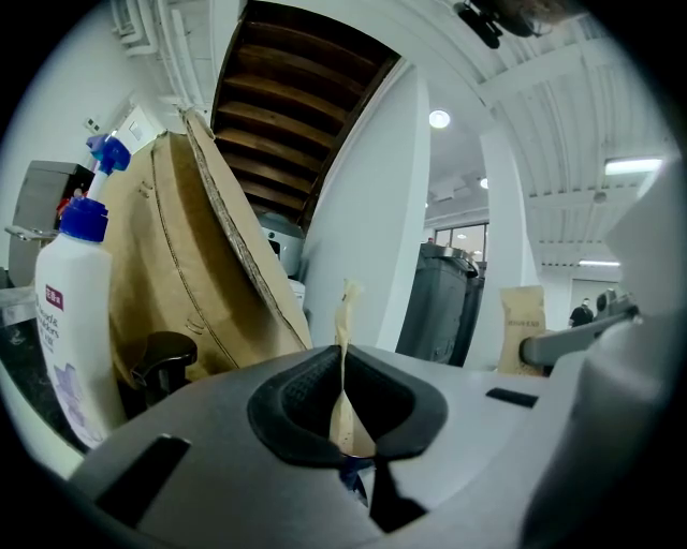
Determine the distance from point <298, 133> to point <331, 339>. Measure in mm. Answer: Just about 1655 millimeters.
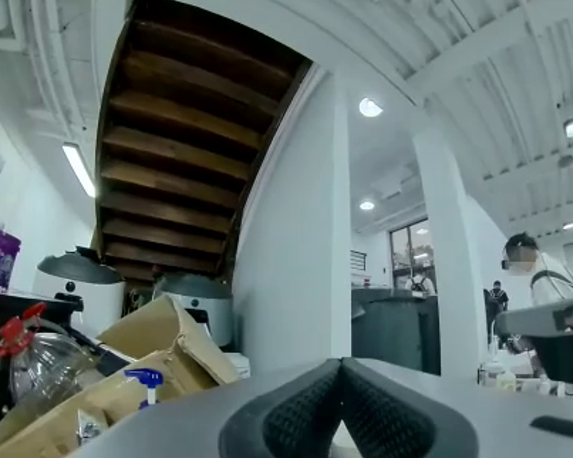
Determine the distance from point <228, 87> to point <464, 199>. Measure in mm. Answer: Just about 1787 millimeters.
